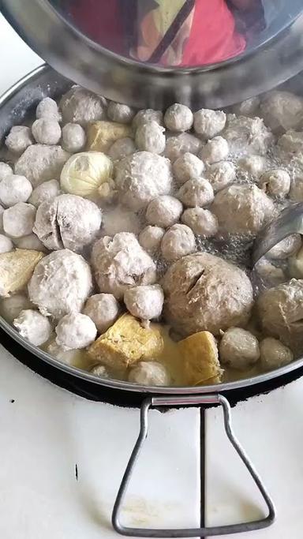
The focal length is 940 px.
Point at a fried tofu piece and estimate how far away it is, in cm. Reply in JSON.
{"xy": [127, 343], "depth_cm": 83.4}
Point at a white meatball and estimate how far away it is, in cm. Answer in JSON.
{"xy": [60, 283], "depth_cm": 85.5}
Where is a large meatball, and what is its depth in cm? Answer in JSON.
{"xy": [206, 294], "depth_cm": 84.3}
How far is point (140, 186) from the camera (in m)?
0.911
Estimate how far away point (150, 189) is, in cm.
91.5
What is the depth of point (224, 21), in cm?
86.0
